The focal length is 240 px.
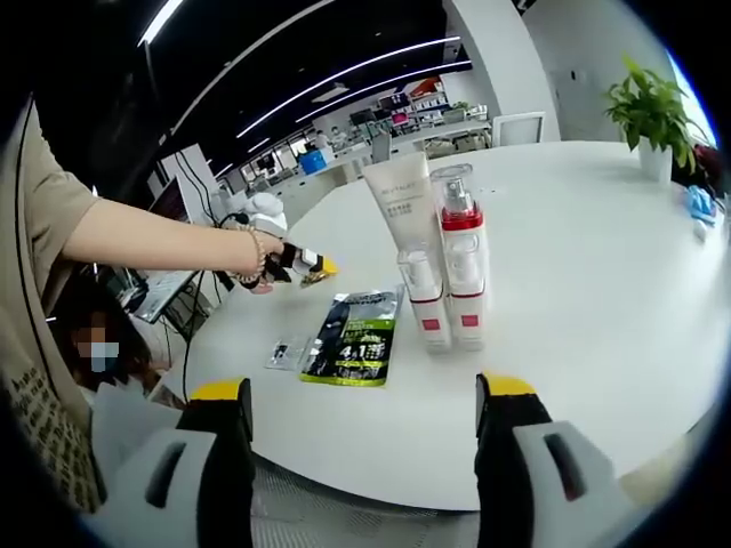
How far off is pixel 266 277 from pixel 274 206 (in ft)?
0.39

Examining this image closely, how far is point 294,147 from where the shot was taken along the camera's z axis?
488.0cm

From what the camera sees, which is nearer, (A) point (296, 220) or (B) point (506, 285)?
(B) point (506, 285)

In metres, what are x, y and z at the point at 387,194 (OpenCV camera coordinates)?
(0.023, -0.072, 0.208)

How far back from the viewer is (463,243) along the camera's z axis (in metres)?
0.17

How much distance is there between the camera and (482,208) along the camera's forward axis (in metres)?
0.45

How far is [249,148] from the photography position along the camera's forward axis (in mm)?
4692

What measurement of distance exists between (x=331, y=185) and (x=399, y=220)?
2.84m

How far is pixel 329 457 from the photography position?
179 mm

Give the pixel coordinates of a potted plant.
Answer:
(648,120)

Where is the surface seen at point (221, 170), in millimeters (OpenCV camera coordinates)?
(-3381, -2476, 4639)

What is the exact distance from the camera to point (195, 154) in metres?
3.51

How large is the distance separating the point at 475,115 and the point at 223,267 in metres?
4.91

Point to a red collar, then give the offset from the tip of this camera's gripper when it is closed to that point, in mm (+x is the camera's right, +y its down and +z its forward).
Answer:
(462, 218), offset (72, -102, 58)

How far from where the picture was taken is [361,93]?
4.67 metres

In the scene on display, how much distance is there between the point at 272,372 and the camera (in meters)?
0.30

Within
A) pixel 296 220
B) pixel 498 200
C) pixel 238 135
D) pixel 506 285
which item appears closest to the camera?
pixel 506 285

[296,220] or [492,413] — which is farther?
[296,220]

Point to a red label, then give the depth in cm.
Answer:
(431, 324), 20.4 cm

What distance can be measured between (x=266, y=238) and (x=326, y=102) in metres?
6.06

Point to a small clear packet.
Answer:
(283, 355)

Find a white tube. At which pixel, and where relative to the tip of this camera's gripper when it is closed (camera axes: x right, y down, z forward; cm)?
[401, 206], offset (2.4, -11.7, 8.2)
